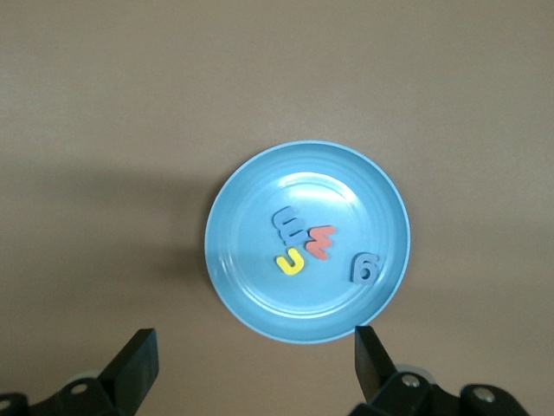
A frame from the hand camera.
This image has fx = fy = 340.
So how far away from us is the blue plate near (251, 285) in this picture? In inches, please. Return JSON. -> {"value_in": 13}
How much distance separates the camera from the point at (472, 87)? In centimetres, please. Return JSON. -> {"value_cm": 34}
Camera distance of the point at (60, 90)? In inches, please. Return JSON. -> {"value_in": 12}
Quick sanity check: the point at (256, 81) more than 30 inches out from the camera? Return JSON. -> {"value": false}
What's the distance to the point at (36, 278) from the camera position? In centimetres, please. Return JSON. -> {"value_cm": 33}
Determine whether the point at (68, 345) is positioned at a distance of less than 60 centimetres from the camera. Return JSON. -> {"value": true}
